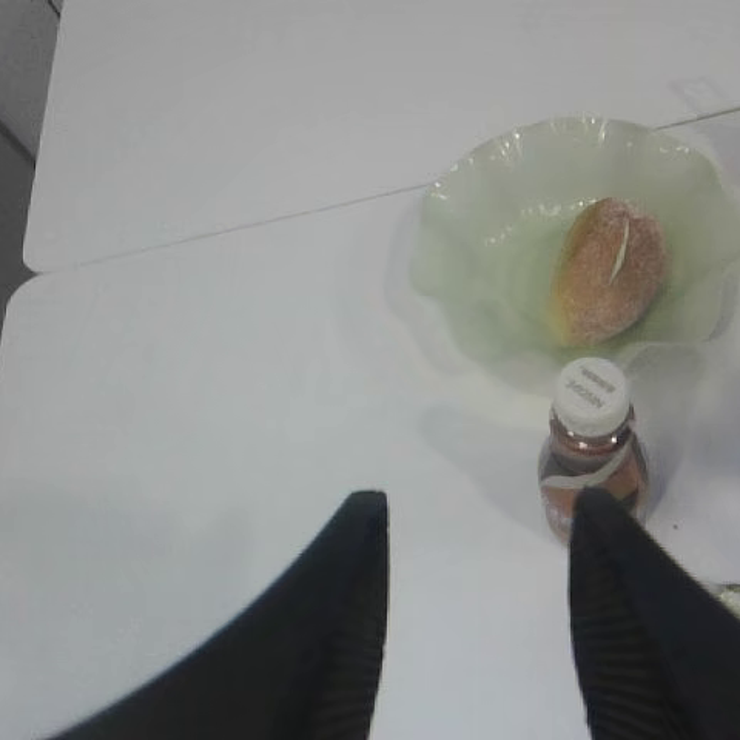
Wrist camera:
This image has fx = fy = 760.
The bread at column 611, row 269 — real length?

~9.6 centimetres.

